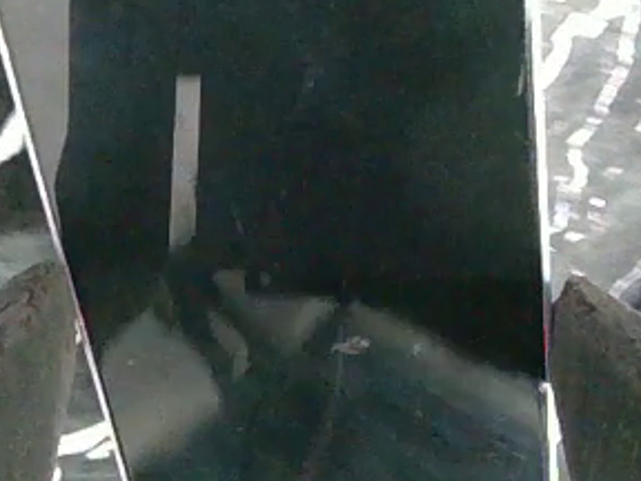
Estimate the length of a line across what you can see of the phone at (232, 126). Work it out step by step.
Physical span: about 6.8 cm
Edge pixels: (33, 145), (532, 99)
Span in pixels = sqrt((532 - 33)^2 + (145 - 99)^2) = 501 px
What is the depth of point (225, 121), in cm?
13.0
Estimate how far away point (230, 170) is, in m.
0.133
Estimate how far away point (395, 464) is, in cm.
14.9
